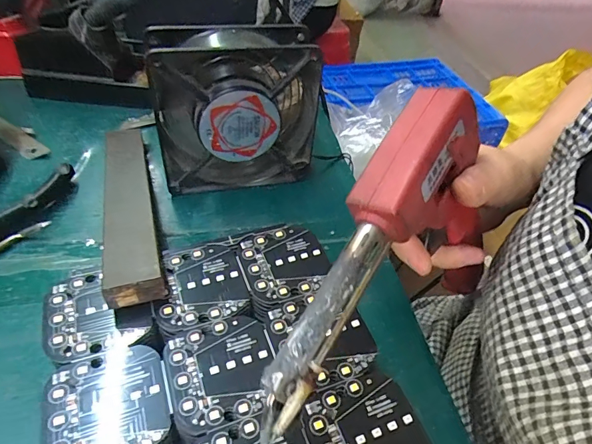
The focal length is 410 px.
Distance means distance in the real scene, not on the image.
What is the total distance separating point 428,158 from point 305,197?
6.94 inches

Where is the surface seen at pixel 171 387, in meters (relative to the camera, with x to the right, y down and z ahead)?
(-0.060, 0.080, 0.198)

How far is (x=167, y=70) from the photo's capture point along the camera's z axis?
0.263 meters

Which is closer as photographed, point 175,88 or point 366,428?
point 366,428

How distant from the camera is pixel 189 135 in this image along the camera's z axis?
1.095ft

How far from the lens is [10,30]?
38.9 cm

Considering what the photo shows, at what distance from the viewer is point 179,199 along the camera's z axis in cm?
33.7

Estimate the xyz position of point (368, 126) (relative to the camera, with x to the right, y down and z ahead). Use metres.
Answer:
(0.106, -0.141, 0.607)

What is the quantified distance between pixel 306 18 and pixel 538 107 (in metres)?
0.743

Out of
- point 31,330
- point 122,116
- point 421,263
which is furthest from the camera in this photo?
point 122,116

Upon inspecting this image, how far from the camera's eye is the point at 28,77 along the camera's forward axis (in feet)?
1.304

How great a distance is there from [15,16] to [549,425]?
0.505m

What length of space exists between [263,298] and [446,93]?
0.146m

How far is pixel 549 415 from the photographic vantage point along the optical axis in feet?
0.555

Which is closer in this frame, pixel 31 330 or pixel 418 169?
pixel 418 169

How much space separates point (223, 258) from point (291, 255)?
0.042 m

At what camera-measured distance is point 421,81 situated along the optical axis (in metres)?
1.269

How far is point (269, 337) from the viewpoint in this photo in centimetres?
22.2

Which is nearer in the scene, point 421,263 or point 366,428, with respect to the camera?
point 366,428

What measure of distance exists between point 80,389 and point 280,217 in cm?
18.5

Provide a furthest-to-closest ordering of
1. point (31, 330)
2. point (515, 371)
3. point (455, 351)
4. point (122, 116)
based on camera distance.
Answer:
point (122, 116), point (455, 351), point (31, 330), point (515, 371)

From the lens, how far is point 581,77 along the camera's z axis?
355mm

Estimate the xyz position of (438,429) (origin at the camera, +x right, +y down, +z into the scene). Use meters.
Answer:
(0.080, 0.116, 0.230)
